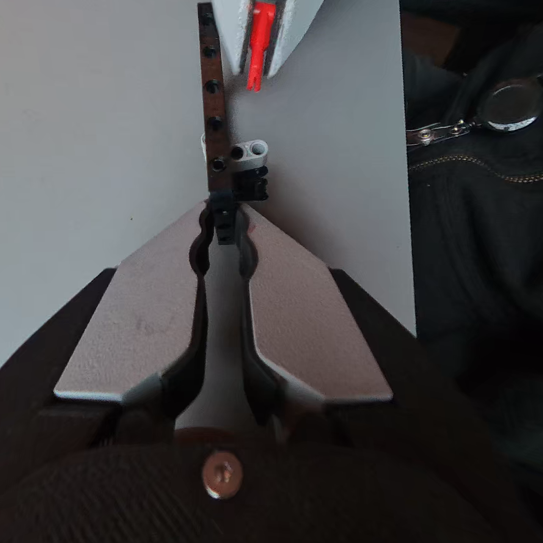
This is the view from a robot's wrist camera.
pixel (401, 210) depth value: 18.7 cm
depth reading for pixel (373, 302): 9.0 cm
viewer distance to pixel (522, 1): 30.9 cm
more distant: pixel (91, 200) or pixel (45, 406): Pixel (91, 200)
